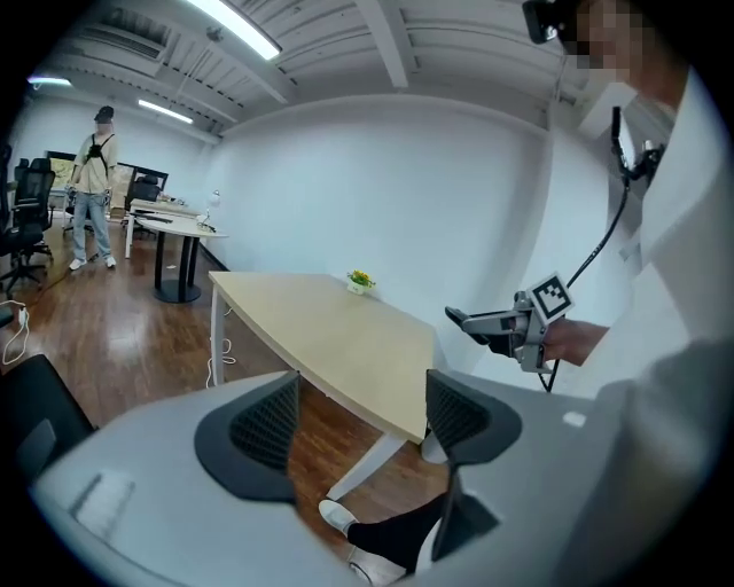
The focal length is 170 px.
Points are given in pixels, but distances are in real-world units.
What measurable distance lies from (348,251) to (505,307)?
1.34 m

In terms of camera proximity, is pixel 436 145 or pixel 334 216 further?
pixel 334 216

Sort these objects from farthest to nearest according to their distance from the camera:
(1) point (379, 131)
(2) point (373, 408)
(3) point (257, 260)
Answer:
(3) point (257, 260) > (1) point (379, 131) > (2) point (373, 408)

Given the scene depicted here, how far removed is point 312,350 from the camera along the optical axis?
489mm

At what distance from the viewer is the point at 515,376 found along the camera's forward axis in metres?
1.00

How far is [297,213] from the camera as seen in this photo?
1744 mm

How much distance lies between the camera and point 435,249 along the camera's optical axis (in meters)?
1.22

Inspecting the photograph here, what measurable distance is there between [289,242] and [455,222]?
1662 mm

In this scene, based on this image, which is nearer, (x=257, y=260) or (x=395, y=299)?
(x=395, y=299)

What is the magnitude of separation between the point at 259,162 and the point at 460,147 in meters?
2.73

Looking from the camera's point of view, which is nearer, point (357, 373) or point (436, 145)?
point (357, 373)

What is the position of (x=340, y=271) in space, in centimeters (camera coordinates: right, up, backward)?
(-25.2, 18.8, -156.6)

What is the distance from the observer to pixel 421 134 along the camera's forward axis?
115.3 cm

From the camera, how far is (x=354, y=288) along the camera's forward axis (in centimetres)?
130.5

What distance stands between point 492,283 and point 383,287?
82.8cm

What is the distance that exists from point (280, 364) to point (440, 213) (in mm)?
1812

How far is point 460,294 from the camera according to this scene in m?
1.18

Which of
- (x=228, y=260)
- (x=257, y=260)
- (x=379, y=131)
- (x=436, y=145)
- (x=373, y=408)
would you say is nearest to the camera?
(x=373, y=408)

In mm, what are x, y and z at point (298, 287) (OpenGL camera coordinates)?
(-403, 26, -974)

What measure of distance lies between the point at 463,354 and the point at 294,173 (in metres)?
2.56

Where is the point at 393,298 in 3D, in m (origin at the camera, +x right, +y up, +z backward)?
(0.212, -0.057, -1.382)

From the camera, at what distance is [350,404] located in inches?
14.59

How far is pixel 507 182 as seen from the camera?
3.096ft
